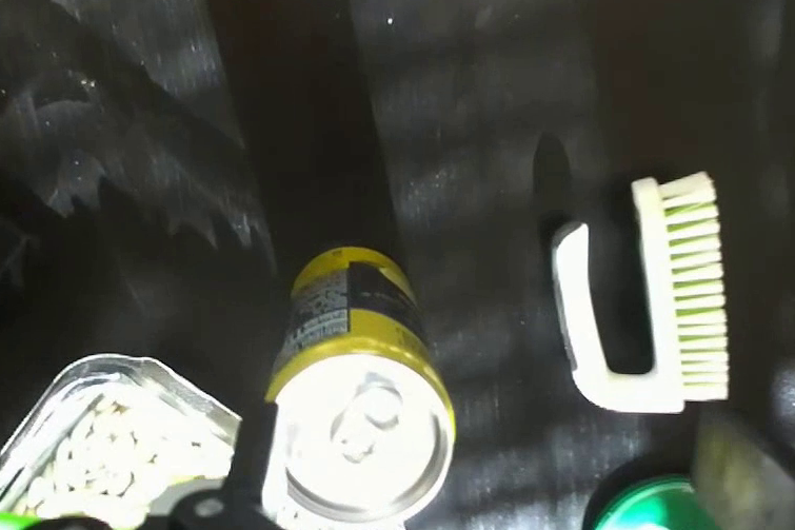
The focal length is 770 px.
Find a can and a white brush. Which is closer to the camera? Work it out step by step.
Can: pixel (365, 430), depth ≈ 21.9 cm
White brush: pixel (678, 212), depth ≈ 30.4 cm
Depths: 21.9 < 30.4
Answer: can
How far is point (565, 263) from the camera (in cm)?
33.3
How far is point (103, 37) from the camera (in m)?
0.321
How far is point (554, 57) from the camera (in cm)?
32.2
